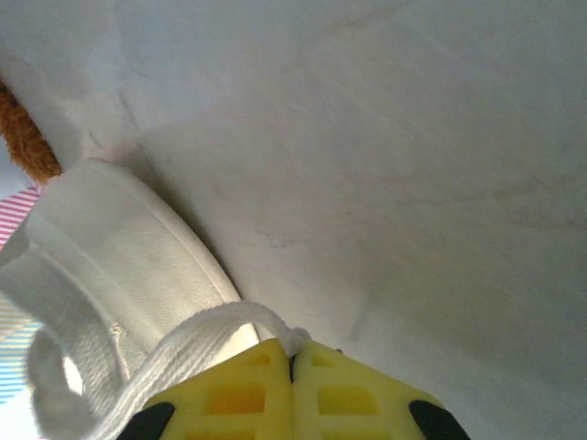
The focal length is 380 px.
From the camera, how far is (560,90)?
0.045 m

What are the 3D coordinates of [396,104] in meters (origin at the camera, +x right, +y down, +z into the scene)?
(0.016, -0.018, 0.061)

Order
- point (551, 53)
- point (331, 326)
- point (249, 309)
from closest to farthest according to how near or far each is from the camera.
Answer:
1. point (551, 53)
2. point (249, 309)
3. point (331, 326)

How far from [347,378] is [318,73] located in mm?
57

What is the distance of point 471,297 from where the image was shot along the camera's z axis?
72mm

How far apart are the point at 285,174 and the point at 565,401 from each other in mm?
71

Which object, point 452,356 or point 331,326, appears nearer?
point 452,356

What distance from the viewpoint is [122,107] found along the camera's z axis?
0.140 meters

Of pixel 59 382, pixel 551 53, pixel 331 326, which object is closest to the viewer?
pixel 551 53

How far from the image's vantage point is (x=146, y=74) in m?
0.113

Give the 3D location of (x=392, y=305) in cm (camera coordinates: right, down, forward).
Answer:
(2.3, 2.0, 9.1)

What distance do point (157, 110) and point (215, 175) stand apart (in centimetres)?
2.9

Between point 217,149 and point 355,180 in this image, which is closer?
point 355,180

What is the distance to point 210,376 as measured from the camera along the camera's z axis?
0.237 feet

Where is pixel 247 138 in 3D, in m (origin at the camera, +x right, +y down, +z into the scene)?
(-0.012, -0.020, 0.095)

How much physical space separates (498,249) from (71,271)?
0.127m

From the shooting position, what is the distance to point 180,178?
137 millimetres

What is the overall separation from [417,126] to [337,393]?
50 mm

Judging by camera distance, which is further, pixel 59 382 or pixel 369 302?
pixel 59 382

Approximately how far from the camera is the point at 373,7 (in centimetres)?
5.5

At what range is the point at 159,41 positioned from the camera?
3.86 inches

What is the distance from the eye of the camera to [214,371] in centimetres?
7.4
